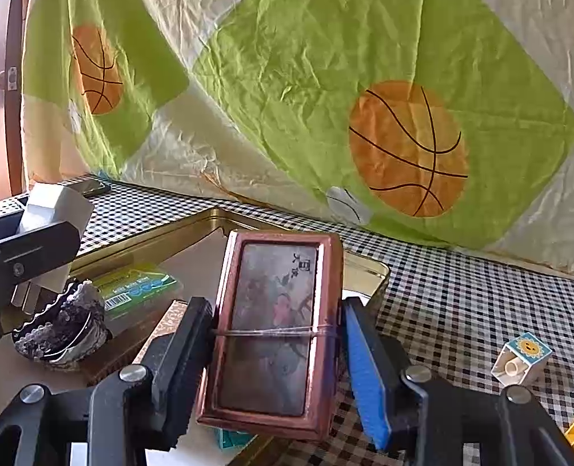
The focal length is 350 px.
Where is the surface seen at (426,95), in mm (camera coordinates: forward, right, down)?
(364, 164, -157)

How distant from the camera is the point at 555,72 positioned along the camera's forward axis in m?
0.296

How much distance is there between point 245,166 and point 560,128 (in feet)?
1.428

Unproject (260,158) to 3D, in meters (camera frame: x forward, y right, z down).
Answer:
(0.482, -0.036, -0.104)

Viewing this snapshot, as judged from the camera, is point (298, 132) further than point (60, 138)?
No

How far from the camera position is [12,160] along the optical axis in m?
0.613

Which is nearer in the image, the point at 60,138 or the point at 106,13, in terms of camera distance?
the point at 106,13

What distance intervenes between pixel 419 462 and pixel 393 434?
0.014 m

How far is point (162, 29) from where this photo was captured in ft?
1.455

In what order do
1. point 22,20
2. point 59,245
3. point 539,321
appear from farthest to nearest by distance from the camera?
point 22,20
point 539,321
point 59,245

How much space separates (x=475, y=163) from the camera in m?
0.370

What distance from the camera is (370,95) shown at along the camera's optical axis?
0.385 meters

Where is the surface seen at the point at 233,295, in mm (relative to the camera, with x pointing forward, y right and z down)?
(118, -18, 22)

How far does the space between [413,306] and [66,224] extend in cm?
30.2

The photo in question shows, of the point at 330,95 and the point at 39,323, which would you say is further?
the point at 330,95

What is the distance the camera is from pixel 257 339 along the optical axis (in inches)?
4.31

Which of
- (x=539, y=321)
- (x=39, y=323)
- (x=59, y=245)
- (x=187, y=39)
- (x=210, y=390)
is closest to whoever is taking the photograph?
(x=210, y=390)

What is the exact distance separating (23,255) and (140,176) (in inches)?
18.40

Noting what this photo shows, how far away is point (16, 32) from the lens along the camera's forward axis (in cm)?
50.2

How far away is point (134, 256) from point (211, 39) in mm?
314

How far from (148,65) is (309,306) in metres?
0.510

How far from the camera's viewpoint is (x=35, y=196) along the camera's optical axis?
0.142 m

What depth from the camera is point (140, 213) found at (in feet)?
1.540
